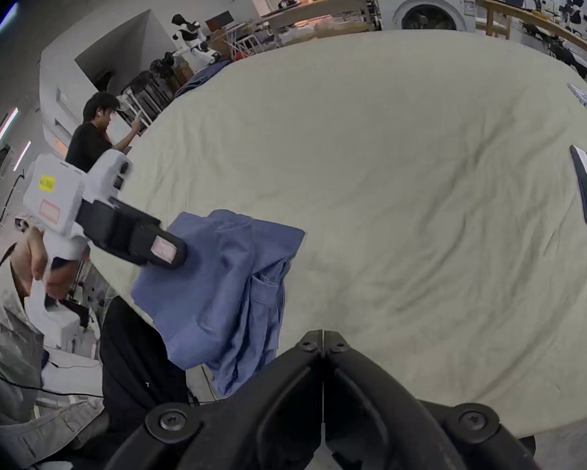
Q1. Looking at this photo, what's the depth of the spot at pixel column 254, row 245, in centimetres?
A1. The spot at pixel column 254, row 245 sits about 26.0 cm away.

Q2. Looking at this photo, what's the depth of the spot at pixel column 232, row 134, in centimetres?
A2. That's 44.7 cm.

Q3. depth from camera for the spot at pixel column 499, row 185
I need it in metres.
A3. It's about 0.176 m away.

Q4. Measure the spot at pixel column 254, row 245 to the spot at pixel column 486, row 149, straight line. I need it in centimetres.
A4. About 34.2 cm, straight-line.

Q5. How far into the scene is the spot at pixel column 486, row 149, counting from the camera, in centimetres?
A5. Around 20.1 cm.

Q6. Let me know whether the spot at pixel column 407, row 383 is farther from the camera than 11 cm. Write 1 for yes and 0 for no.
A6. 1

